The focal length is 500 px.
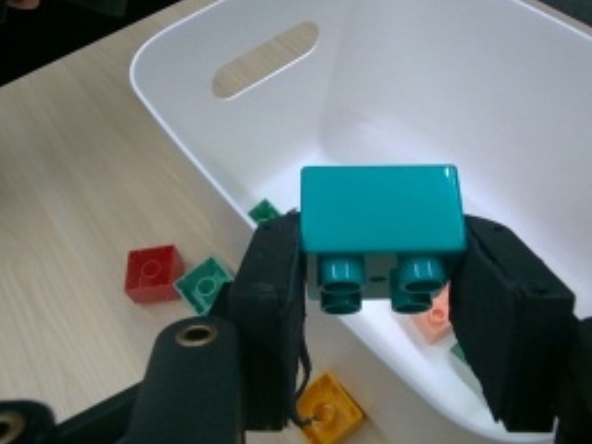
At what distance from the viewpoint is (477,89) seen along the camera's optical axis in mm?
300

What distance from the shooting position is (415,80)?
0.339 metres

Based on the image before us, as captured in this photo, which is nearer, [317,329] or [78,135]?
[317,329]

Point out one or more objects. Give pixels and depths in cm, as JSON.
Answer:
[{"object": "teal brick", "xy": [379, 222], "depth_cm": 9.0}]

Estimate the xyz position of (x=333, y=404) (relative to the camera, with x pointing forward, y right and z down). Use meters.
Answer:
(0.272, 0.021, 0.100)

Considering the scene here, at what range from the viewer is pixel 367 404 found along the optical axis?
0.241 metres

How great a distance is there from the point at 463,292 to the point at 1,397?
0.327 metres

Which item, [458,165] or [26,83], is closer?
[458,165]

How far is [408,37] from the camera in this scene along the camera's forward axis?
31.9cm

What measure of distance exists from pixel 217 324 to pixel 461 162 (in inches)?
12.30

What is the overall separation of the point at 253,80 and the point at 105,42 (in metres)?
0.175

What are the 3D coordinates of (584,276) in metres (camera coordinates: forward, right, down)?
(0.298, 0.182, 0.035)

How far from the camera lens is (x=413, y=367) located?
0.960 feet

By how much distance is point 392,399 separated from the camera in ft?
0.601

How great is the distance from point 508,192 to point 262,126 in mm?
175

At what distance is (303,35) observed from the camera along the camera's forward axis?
489 mm

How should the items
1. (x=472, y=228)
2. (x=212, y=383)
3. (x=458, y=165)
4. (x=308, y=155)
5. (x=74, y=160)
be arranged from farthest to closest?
(x=74, y=160) > (x=308, y=155) > (x=458, y=165) > (x=472, y=228) > (x=212, y=383)

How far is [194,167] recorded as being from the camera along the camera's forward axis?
215 millimetres
